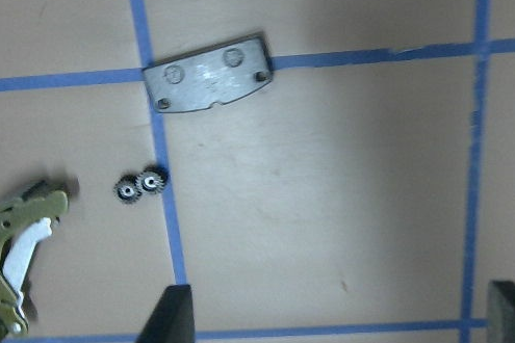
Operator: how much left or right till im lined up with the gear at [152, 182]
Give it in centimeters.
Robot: Left by 12.9 cm.
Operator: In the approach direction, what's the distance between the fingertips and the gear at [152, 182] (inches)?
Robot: 8.5 in.
